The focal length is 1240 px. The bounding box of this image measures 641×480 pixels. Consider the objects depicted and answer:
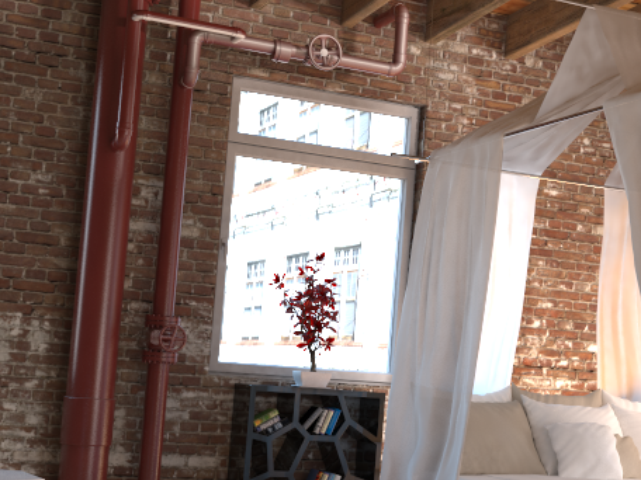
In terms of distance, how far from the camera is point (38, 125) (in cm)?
703

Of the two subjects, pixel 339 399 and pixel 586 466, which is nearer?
pixel 586 466

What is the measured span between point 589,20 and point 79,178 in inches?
120

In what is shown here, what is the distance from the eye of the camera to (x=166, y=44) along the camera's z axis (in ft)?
24.1

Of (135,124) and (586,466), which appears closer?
(586,466)

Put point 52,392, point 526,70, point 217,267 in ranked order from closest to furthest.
point 52,392
point 217,267
point 526,70

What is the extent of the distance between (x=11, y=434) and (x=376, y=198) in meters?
2.62

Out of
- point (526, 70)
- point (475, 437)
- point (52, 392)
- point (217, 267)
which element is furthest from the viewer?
point (526, 70)

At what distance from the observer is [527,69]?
8.24 meters

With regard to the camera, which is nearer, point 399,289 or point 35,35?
point 35,35

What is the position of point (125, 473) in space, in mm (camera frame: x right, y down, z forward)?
(-1093, 1327, 7064)

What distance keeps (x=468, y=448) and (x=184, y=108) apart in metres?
2.54

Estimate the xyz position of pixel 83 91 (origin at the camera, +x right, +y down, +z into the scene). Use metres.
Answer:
(-1.33, -0.83, 7.13)

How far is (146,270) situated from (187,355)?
0.55 m

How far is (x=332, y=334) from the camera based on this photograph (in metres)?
7.69

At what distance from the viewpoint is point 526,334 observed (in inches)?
319

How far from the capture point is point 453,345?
5.99 m

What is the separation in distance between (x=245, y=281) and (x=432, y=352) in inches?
69.8

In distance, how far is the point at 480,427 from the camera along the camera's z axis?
242 inches

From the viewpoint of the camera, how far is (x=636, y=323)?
6.85 metres

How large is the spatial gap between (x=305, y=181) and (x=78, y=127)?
1423mm

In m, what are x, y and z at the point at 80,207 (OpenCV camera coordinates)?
(-1.34, -0.18, 7.08)

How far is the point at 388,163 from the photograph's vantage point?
789cm
